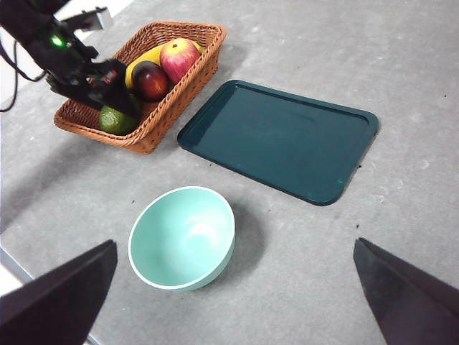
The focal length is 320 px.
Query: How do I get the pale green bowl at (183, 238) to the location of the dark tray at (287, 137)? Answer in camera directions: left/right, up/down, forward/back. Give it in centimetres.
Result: right by 13.9 cm, up by 13.2 cm, forward by 6.4 cm
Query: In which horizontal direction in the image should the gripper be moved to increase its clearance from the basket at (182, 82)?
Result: right
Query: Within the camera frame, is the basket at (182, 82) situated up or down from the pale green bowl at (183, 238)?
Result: up
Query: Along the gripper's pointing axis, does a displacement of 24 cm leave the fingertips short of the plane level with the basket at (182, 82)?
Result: yes
